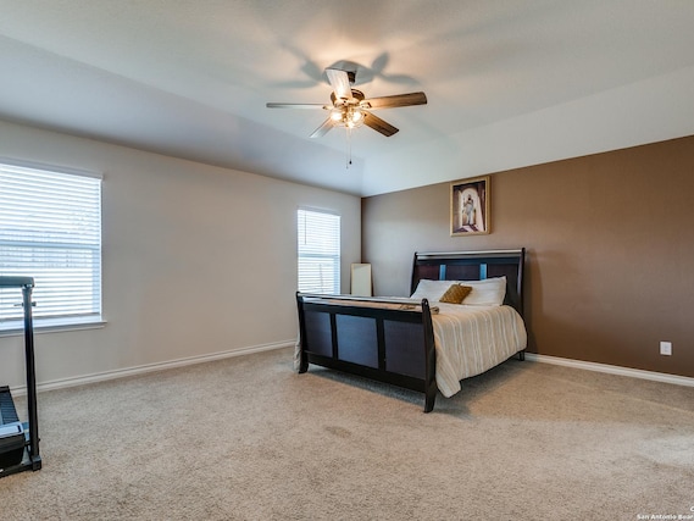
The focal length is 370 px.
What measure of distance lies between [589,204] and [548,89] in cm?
154

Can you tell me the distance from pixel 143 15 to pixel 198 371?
3.35 m

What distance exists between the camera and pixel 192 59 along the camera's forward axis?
112 inches

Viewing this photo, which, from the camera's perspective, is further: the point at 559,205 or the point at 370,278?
the point at 370,278

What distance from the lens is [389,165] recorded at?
549cm

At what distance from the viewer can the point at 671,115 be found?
3386 mm

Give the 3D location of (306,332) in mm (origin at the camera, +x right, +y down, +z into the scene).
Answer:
(-443, 793, 4060)

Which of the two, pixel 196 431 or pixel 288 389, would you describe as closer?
pixel 196 431

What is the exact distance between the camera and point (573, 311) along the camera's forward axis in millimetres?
4243

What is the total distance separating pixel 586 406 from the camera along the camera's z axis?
118 inches

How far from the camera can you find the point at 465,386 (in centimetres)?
359

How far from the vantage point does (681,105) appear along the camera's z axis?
327cm

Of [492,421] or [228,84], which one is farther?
[228,84]

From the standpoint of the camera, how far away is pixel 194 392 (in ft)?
11.3

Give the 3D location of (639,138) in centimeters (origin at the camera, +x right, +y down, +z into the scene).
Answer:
(301, -125, 374)

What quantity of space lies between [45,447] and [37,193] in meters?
2.36

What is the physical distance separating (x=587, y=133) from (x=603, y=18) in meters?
1.74

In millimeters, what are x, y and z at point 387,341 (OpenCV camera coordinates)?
(359, 717, 3271)

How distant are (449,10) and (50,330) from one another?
430cm

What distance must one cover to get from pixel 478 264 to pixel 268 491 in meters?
3.86

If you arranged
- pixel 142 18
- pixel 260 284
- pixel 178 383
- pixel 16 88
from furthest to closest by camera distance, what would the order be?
pixel 260 284
pixel 178 383
pixel 16 88
pixel 142 18

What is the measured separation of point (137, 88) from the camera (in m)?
3.22

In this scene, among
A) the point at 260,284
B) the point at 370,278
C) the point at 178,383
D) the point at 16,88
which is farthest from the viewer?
the point at 370,278
